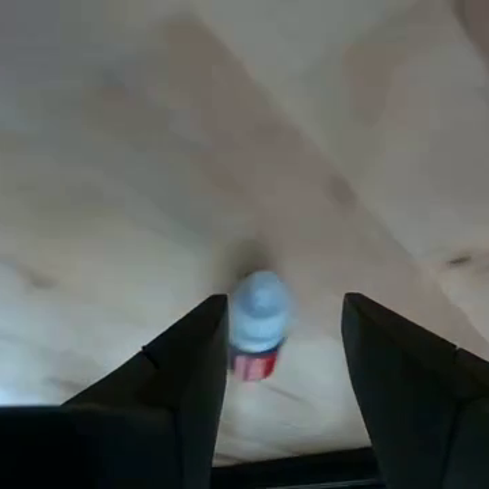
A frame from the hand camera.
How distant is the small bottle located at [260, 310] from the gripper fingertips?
12 mm
